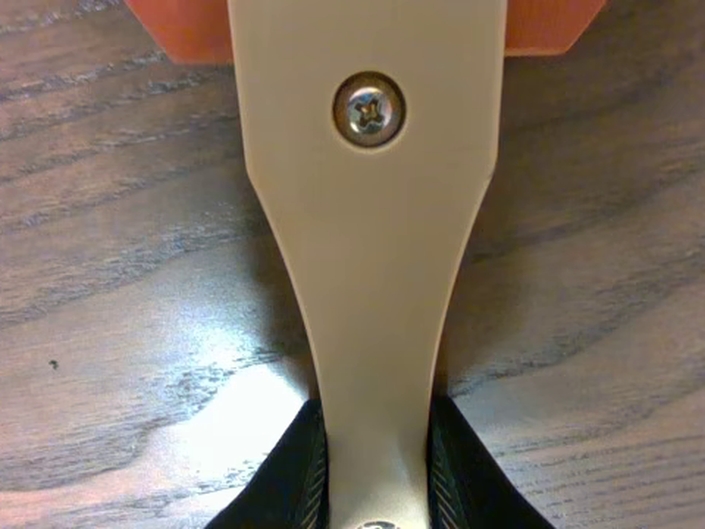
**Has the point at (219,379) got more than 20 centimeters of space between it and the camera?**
No

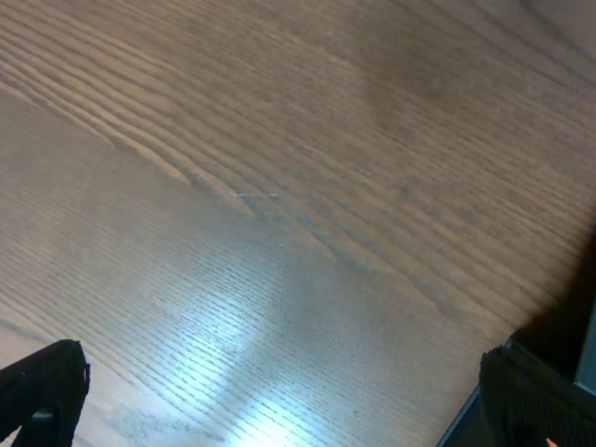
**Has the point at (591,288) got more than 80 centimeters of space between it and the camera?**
No

